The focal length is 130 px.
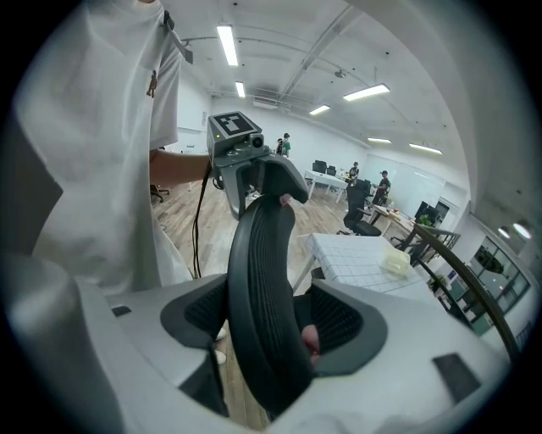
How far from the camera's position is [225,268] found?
136.3 cm

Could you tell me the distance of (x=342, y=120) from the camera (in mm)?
4955

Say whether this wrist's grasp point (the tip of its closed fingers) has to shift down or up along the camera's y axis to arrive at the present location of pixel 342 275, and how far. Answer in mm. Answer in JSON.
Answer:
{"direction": "down", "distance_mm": 272}

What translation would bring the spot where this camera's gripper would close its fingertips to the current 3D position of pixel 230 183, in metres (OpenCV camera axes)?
(-0.043, -0.090, 0.043)

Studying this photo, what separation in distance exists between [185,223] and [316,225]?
8.196ft

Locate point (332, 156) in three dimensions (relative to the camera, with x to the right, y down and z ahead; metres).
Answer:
(3.119, -2.930, 5.857)

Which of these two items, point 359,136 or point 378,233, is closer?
point 378,233

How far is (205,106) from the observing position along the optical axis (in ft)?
13.127

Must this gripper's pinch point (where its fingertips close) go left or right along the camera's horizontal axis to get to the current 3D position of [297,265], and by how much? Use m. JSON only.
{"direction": "right", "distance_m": 0.356}

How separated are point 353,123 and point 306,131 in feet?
8.627

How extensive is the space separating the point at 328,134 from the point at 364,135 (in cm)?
220.8

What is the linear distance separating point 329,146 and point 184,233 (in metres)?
6.817

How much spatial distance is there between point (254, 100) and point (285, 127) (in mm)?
1824

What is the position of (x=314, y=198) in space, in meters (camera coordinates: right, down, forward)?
(1.467, -0.501, 4.199)

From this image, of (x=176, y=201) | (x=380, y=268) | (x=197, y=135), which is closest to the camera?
(x=380, y=268)

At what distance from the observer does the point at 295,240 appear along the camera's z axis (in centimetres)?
207.8

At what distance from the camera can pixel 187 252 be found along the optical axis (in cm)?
139.6

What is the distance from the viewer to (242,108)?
4677mm

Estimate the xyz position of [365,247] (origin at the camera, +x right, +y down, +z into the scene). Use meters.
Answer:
(0.726, 0.261, 0.838)

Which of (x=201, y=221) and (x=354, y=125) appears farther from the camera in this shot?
(x=354, y=125)

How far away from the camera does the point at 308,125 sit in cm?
516.0

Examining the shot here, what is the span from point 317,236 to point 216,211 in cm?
204.1

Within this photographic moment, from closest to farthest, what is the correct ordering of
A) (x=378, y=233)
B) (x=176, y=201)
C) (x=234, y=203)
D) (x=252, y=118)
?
(x=234, y=203) → (x=378, y=233) → (x=176, y=201) → (x=252, y=118)

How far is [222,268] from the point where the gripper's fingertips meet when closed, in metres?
1.483

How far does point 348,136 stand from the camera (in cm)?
533.4

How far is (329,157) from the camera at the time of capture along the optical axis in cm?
587.7

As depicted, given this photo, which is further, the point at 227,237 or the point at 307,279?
the point at 227,237
